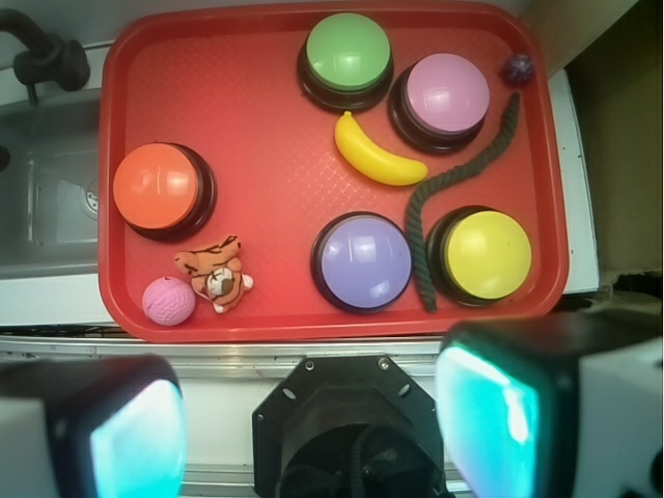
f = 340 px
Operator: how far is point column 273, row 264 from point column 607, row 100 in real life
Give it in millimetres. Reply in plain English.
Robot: I get 331 mm.
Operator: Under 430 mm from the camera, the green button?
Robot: yes
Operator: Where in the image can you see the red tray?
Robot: column 259, row 104
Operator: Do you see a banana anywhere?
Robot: yes
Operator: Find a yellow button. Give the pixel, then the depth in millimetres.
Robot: column 486, row 252, 268 mm
